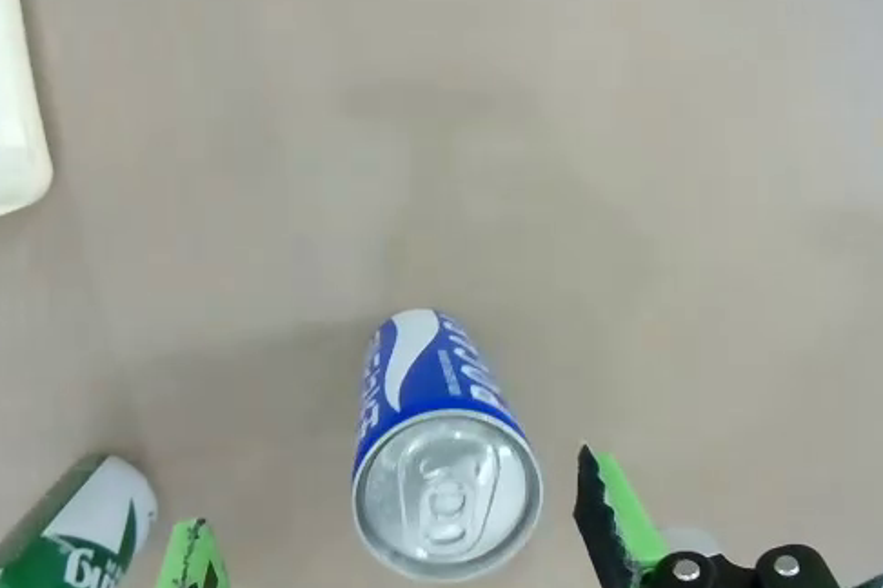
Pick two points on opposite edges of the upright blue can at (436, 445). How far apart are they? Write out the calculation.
Real span ≈ 4.7 cm
Edges: (357, 445), (529, 445)
Span in pixels = 529 − 357 = 172 px
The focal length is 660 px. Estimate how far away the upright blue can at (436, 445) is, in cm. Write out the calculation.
Distance from the camera = focal length × real span ÷ span in pixels = 660 × 4.7 ÷ 172 = 18.0 cm
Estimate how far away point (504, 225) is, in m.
0.28
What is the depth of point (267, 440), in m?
0.31
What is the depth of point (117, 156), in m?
0.28
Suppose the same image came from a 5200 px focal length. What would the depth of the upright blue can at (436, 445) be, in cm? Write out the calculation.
Distance from the camera = focal length × real span ÷ span in pixels = 5200 × 4.7 ÷ 172 = 142.1 cm
